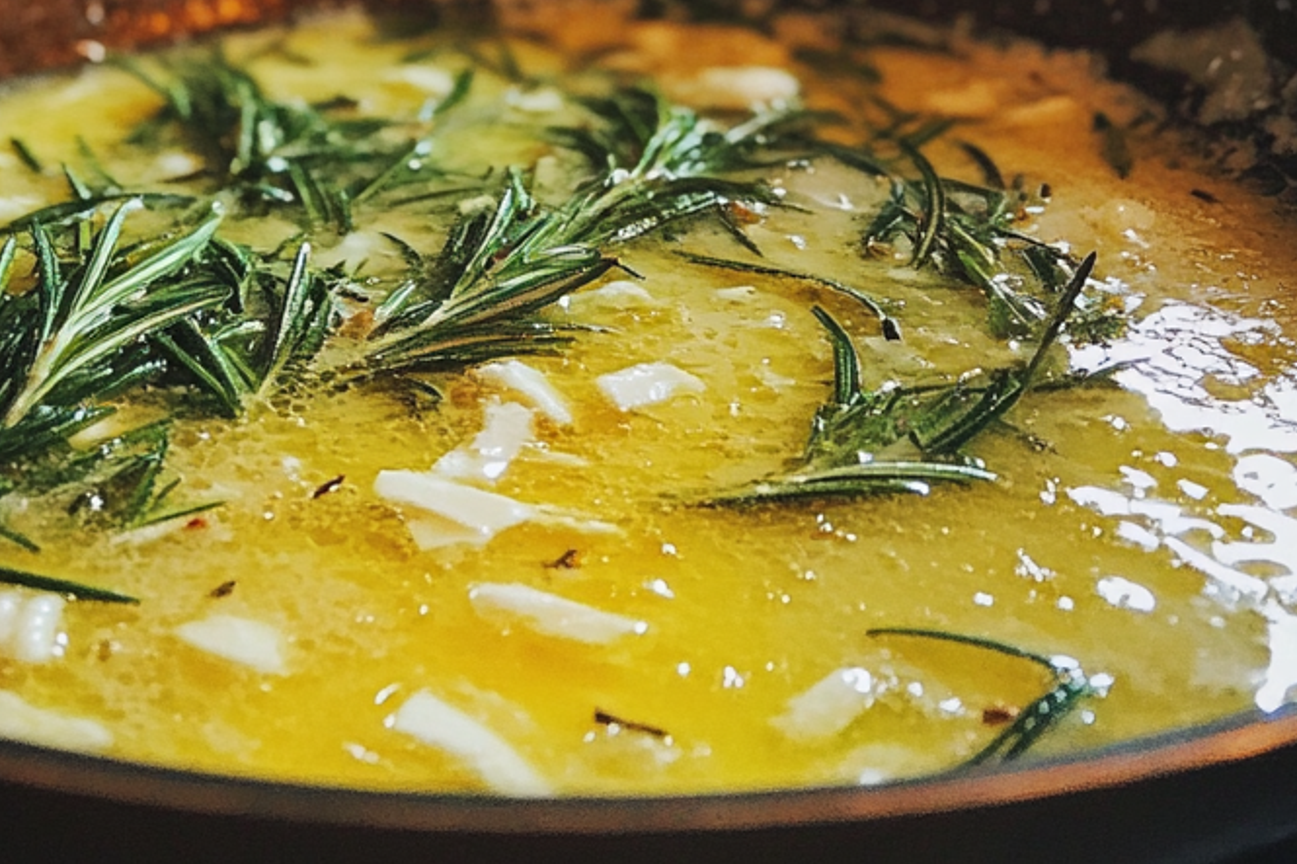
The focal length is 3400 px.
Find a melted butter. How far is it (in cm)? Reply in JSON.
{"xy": [710, 607], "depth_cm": 36.9}
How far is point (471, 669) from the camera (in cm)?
35.9
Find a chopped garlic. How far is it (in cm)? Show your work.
Location: (552, 615)
Edges: (469, 595), (644, 630)
Span in pixels = √((644 - 469)² + (630 - 595)²) = 178 px
Actual span ≈ 1.9 cm
Distance from the camera = focal length · actual span / span in pixels = 3400 · 1.9 / 178 = 36.3 cm
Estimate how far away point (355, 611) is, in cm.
36.9
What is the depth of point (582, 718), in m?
0.351
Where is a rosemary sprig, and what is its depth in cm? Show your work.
Location: (281, 141)
Edges: (117, 61), (435, 178)
Span in pixels = √((435 - 117)² + (178 - 61)²) = 339 px
Actual span ≈ 4.9 cm
Distance from the camera = focal length · actual span / span in pixels = 3400 · 4.9 / 339 = 49.1 cm
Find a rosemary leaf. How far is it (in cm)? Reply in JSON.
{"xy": [24, 578], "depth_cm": 36.4}
